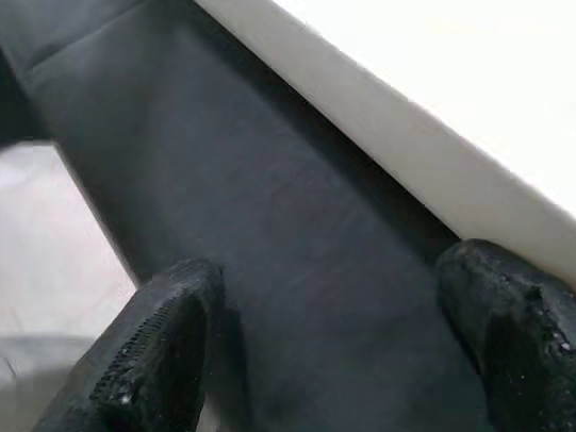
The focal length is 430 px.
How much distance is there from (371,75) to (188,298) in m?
0.06

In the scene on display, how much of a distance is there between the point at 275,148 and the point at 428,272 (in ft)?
0.20

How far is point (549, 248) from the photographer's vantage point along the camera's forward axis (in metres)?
0.07

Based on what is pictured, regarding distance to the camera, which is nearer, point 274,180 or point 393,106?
point 393,106

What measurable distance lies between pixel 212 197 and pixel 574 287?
0.10 metres

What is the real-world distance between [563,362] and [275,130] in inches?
4.08

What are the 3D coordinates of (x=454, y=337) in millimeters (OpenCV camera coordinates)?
(37, 27, 95)

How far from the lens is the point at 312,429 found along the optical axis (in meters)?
0.09

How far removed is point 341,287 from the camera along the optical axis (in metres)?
0.11

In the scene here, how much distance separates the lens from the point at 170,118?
15.7cm

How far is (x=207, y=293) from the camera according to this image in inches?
3.45

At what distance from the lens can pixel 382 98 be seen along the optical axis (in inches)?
3.52

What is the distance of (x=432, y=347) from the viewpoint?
0.10m

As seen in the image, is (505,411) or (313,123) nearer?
(505,411)

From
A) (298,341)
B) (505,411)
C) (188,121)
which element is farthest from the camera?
(188,121)

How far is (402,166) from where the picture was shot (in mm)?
105

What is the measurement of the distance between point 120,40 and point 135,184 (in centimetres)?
8.4

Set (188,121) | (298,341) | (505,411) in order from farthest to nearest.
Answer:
(188,121)
(298,341)
(505,411)

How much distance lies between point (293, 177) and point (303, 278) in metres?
0.03

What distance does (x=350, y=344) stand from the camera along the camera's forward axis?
10.2 cm

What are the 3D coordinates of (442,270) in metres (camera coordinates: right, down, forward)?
(0.035, 0.012, 0.095)

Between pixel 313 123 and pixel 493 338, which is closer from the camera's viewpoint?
pixel 493 338

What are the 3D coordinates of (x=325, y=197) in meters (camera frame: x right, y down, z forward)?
(0.011, -0.005, 0.123)
